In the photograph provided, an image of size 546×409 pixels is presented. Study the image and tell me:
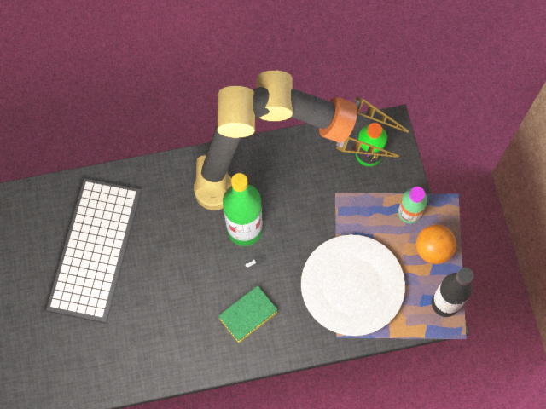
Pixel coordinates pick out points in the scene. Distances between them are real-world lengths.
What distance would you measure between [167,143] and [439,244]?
111.8cm

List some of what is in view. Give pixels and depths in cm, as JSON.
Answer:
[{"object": "bottle", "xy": [453, 292], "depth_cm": 187.3}, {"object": "plate", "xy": [352, 285], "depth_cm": 204.2}]

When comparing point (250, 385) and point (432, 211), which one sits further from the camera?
point (250, 385)

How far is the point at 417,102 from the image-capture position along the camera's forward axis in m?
2.901

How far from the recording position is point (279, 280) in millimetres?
2051

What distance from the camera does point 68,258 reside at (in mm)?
2051

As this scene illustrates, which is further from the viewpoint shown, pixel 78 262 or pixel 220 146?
pixel 78 262

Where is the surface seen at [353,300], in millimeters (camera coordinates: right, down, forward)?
(169, 201, 2032)

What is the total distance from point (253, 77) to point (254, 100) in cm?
124.1

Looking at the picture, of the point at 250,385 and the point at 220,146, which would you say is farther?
the point at 250,385

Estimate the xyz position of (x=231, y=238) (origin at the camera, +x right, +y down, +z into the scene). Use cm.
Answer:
(-8.8, 7.2, 206.0)

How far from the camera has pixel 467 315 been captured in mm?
2692

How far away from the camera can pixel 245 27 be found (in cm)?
298.6

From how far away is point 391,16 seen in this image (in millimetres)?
2995

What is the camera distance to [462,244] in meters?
2.758

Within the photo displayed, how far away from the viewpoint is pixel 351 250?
2.061m

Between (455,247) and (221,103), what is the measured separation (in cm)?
62.5

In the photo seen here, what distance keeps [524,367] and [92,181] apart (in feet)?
4.265
